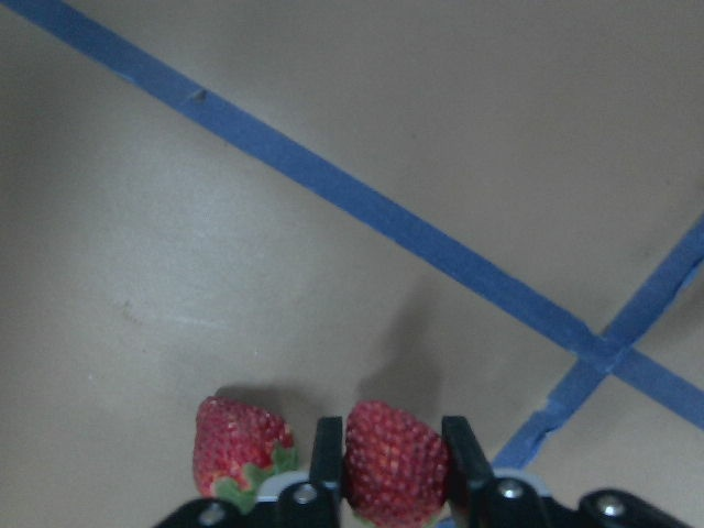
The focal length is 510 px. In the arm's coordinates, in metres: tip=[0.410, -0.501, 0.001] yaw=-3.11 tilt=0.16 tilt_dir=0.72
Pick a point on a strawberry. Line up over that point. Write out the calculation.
Strawberry: pixel (397, 459)
Spot straight below the gripper: (393, 442)
Error right in the image ≈ 0.004 m
Error up in the image ≈ 0.018 m, ignoring height (the point only appears below the landing spot because of the viewpoint)
Image right, in the arm's axes = (cos(yaw), sin(yaw)) = (cos(-3.11), sin(-3.11)) = (-1.000, -0.032)
Image up, in the arm's axes = (-sin(yaw), cos(yaw)) = (0.032, -1.000)
Move = error right × image right + error up × image up = 0.004 × (-1.000, -0.032) + 0.018 × (0.032, -1.000) = (-0.003, -0.018) m
Target = tip + move = (0.410, -0.501) + (-0.003, -0.018) = (0.407, -0.519) m
Distance to move = √((-0.003)² + (-0.018)²) = 0.018 m
Lined up already (within 0.02 m)? 0.018 < 0.02, so yes
